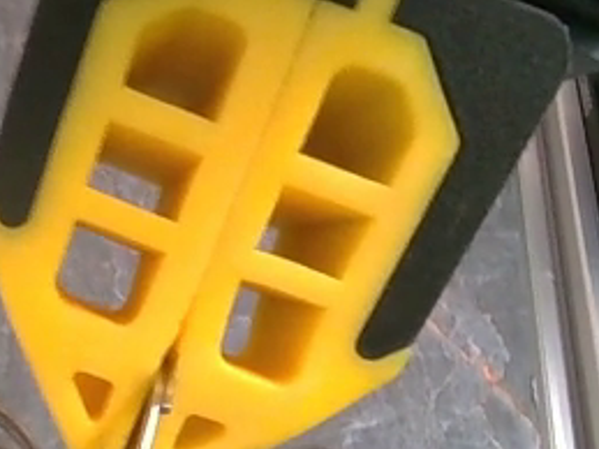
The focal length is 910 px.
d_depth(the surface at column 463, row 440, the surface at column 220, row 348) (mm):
203
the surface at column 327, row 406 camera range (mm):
104
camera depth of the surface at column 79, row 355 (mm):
99
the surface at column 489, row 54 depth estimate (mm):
94
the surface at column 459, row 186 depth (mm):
98
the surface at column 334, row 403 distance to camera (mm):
104
